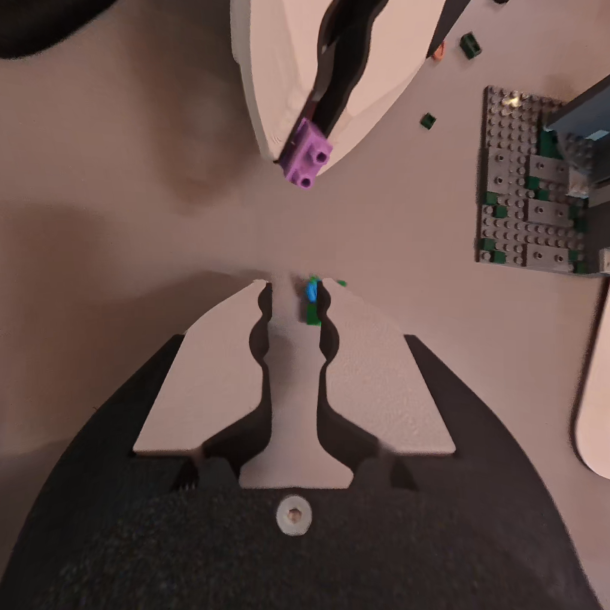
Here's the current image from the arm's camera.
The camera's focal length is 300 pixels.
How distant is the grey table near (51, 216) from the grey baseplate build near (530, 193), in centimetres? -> 30.9 cm
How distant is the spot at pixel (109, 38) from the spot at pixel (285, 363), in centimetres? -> 22.6 cm
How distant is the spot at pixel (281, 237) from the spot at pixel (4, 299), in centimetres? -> 15.9 cm
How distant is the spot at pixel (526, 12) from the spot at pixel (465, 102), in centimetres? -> 9.3 cm
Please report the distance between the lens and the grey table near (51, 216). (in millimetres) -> 167 mm
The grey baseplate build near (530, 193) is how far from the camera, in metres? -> 0.218 m
